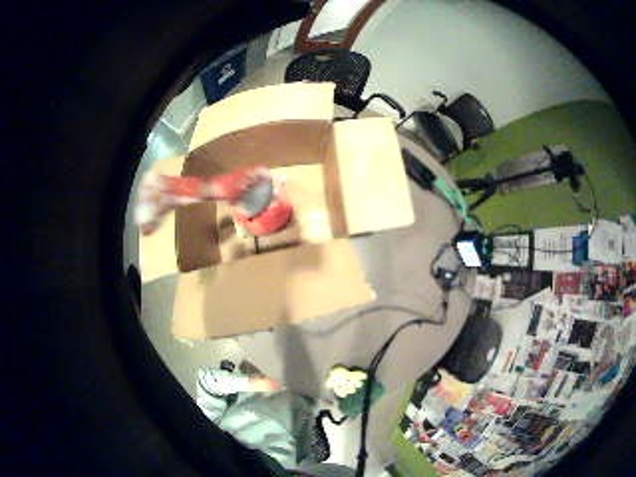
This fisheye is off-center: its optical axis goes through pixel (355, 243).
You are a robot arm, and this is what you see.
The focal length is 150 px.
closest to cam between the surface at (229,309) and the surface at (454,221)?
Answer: The surface at (229,309)
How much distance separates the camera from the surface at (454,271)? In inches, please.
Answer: About 18.2 inches
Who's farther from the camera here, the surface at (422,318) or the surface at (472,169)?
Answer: The surface at (472,169)
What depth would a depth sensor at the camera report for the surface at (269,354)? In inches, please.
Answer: About 11.8 inches
